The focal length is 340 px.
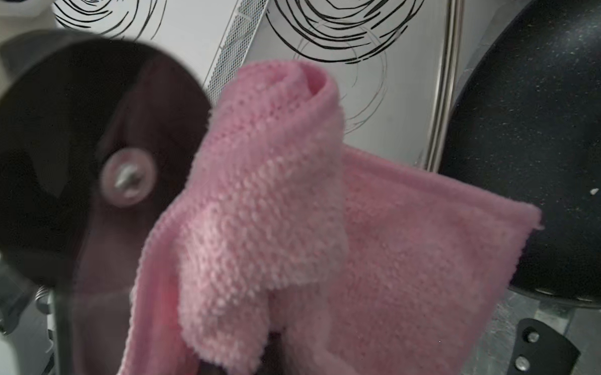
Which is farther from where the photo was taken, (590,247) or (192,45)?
(192,45)

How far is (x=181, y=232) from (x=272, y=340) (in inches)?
1.13

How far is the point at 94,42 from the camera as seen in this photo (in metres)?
0.06

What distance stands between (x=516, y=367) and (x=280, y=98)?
269 millimetres

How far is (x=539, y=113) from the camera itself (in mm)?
408

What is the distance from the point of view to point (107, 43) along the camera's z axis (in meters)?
0.07

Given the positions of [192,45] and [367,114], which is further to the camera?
[367,114]

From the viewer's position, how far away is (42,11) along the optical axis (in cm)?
12.8

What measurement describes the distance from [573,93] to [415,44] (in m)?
0.33

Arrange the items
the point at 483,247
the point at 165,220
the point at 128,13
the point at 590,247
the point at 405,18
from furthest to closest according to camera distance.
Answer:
the point at 405,18 > the point at 128,13 > the point at 590,247 > the point at 483,247 > the point at 165,220

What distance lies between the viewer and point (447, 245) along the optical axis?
11.0 centimetres

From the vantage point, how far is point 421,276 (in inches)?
4.18

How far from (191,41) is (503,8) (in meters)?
0.52

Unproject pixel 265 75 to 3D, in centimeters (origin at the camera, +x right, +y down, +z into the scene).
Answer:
(-0.9, -2.5, 7.8)

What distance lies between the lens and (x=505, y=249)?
11.3 cm

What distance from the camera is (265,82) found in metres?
0.08

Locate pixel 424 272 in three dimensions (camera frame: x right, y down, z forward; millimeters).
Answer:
(34, 22, 107)
